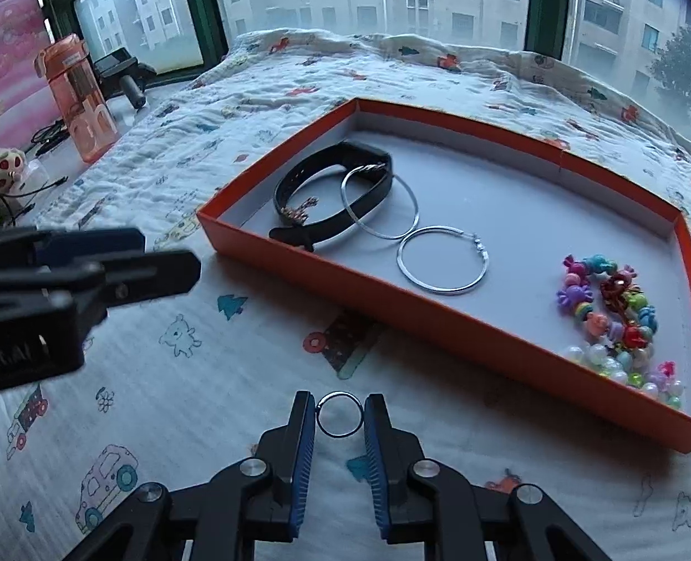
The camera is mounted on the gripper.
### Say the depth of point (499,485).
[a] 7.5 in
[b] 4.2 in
[b]

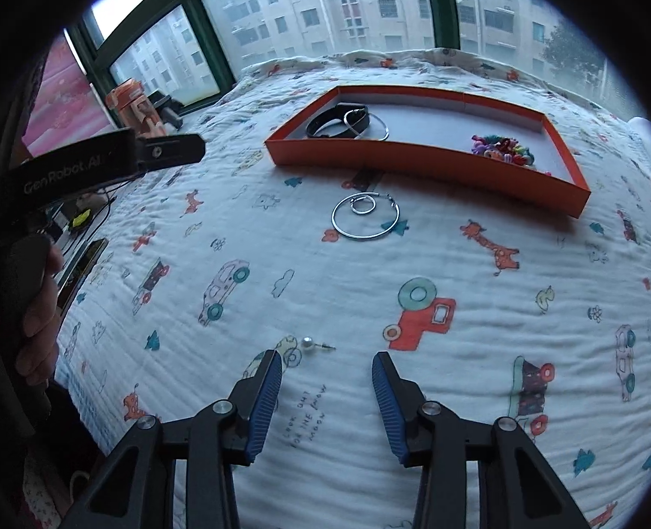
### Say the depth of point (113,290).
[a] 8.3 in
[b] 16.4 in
[a]

